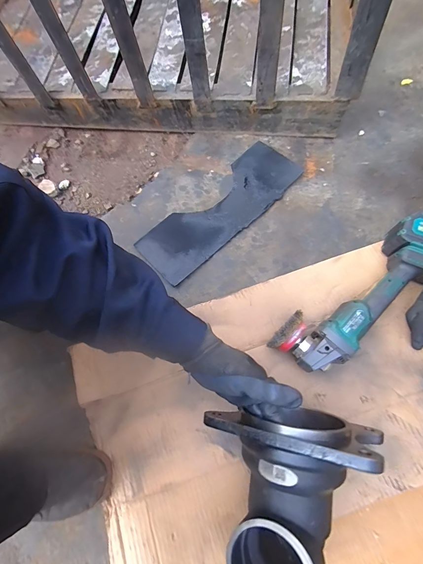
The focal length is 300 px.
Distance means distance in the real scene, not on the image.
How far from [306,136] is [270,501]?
0.739 m

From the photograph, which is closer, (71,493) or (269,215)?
(71,493)

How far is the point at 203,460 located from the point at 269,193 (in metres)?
0.547

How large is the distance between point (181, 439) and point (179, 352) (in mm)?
251

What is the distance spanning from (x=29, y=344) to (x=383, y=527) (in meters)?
0.679

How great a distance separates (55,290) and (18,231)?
0.190 feet

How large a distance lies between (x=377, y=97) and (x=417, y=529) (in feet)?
3.027

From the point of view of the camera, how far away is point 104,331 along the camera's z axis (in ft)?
1.065

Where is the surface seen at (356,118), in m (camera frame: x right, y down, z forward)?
(0.365, -0.412, 0.753)

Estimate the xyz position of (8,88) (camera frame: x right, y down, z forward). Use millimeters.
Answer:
(-503, -480, 742)

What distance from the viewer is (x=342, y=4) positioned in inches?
29.24

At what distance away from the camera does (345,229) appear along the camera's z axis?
63.4 centimetres

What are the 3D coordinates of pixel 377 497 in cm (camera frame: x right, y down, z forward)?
(25.9, 33.5, 46.5)

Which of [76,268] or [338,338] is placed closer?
[76,268]

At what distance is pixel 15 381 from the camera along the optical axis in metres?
0.569

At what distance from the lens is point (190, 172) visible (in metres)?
0.719

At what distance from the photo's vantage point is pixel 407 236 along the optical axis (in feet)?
1.730

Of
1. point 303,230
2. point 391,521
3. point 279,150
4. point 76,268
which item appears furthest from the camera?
point 279,150

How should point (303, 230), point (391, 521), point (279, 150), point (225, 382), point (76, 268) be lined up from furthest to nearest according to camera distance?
point (279, 150), point (303, 230), point (391, 521), point (225, 382), point (76, 268)

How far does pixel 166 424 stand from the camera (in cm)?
52.1

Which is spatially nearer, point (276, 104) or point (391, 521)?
point (391, 521)

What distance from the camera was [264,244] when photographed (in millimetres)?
637

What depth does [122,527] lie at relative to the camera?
47.7 centimetres
